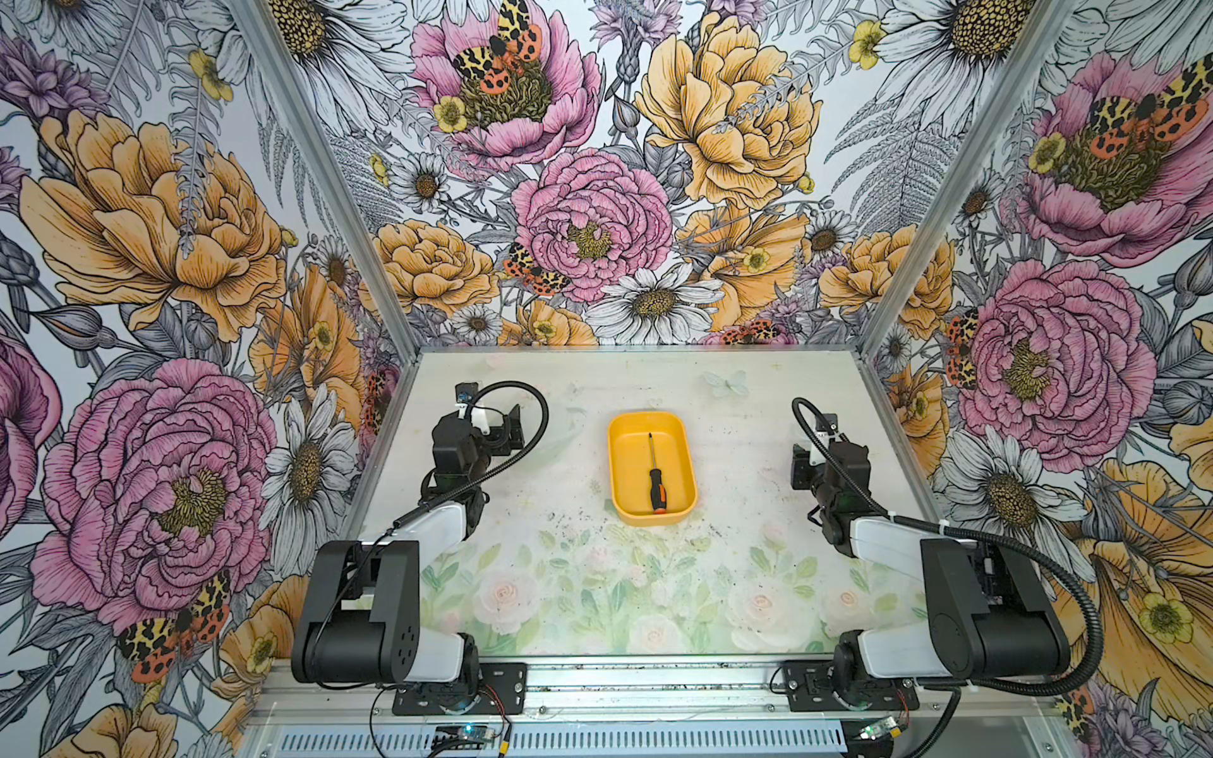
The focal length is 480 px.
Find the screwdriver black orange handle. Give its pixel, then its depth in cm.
(658, 500), 93.0 cm
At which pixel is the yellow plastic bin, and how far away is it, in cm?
(632, 457), 104.4 cm
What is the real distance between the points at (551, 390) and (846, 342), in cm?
79.0
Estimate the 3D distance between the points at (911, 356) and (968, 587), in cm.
77.5
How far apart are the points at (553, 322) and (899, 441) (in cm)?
87.5
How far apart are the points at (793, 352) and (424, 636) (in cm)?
105.5
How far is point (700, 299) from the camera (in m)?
1.165
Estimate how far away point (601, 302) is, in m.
1.172
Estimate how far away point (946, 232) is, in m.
0.986
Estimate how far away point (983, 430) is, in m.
0.888
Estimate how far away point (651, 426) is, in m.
1.092
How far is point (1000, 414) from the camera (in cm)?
85.3
